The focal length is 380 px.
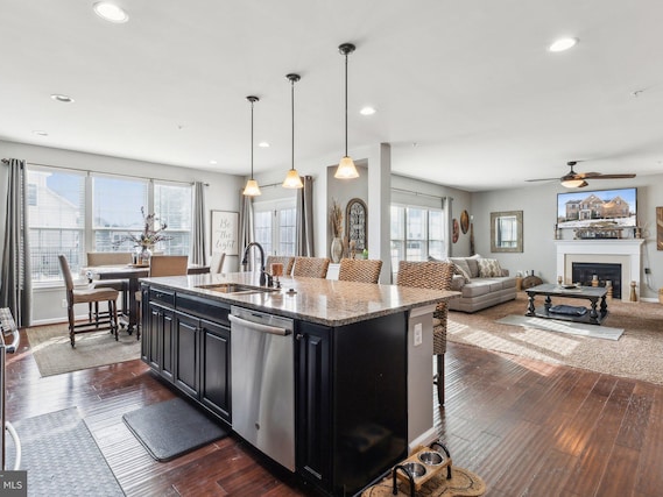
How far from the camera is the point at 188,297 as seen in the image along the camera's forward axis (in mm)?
2674

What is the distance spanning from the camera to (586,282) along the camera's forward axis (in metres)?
8.42

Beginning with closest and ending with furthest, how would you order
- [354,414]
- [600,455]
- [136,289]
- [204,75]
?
[354,414]
[600,455]
[204,75]
[136,289]

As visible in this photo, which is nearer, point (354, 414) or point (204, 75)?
point (354, 414)

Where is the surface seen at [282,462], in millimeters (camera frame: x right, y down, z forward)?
(-253, 1101, 1920)

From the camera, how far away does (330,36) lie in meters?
2.53

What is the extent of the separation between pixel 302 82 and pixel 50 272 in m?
4.82

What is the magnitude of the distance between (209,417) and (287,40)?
266cm

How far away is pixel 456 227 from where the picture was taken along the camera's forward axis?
9.55 m

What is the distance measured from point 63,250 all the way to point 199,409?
4328 millimetres

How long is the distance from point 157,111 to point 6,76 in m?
1.22

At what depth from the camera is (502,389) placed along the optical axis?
3.14 m

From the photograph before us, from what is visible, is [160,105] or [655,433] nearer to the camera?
[655,433]

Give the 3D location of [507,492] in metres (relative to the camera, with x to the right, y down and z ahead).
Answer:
(0.86, 1.20, 1.88)

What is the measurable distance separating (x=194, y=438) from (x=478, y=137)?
4.71 m

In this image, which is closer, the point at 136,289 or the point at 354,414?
the point at 354,414

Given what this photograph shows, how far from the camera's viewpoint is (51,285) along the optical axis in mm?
5331

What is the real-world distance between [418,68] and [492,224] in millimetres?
7929

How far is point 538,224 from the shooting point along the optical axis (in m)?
9.21

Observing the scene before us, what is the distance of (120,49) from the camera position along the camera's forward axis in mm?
2631

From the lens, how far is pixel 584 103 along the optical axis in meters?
3.77

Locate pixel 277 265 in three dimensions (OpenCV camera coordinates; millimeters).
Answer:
(-404, 131, 2799)

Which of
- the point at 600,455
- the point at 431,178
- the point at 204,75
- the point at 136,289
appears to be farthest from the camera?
the point at 431,178
